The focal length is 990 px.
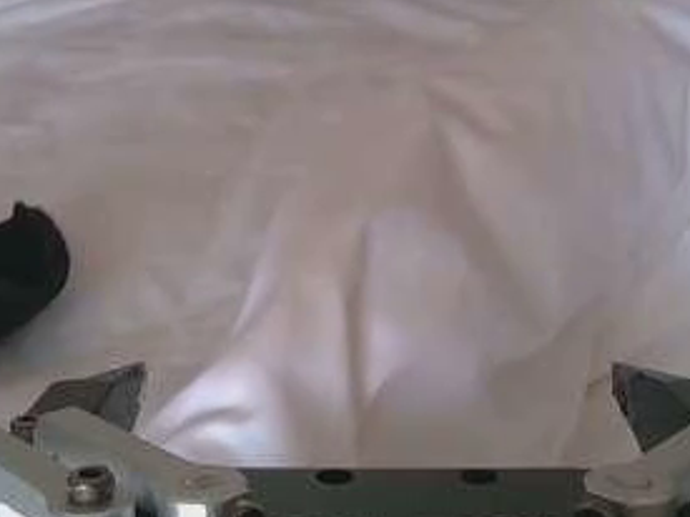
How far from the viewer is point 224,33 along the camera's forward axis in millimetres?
1427

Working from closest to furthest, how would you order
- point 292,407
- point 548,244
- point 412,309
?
1. point 292,407
2. point 412,309
3. point 548,244

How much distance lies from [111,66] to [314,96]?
12.72 inches

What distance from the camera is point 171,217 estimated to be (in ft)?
2.887

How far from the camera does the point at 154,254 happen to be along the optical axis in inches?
32.54

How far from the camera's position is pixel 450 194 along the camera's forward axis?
34.5 centimetres

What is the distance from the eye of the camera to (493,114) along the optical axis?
380mm

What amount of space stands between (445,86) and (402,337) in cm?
12.9

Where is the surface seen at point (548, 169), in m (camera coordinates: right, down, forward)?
(0.080, -0.036, 0.388)

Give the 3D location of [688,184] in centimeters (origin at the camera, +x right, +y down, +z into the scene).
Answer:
(19.5, -4.2, 55.6)

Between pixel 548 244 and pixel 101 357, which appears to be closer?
pixel 548 244

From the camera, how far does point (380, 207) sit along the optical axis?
1.029 ft

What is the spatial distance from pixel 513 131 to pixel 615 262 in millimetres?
91

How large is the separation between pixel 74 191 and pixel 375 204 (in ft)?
2.221

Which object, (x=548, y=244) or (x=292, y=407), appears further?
(x=548, y=244)

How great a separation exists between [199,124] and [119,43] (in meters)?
0.372

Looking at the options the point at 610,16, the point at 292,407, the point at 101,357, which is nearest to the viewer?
the point at 292,407

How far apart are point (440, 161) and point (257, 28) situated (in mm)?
1152

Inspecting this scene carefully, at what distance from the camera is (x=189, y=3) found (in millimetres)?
1614

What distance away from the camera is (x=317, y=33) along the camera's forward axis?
1441 millimetres

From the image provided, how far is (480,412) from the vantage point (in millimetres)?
327

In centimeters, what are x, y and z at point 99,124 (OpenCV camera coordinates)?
(-27.7, -15.2, 109.9)

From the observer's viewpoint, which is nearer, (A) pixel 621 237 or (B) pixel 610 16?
(A) pixel 621 237
